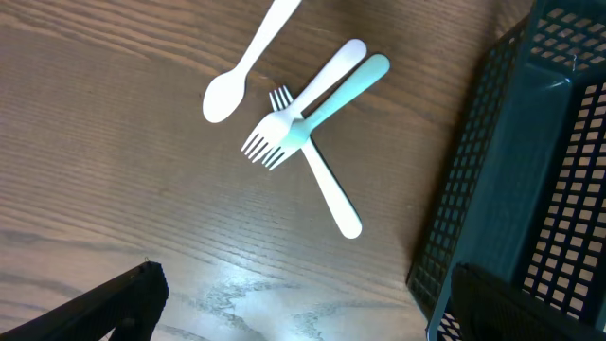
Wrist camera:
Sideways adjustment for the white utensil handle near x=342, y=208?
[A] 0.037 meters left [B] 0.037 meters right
[B]
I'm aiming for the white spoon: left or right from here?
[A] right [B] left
[B]
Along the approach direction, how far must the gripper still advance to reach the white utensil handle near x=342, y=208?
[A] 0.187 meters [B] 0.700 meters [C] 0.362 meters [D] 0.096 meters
[A]
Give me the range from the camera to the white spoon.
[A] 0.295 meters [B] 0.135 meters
[A]
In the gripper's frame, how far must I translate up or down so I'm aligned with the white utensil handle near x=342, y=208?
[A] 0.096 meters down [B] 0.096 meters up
[A]
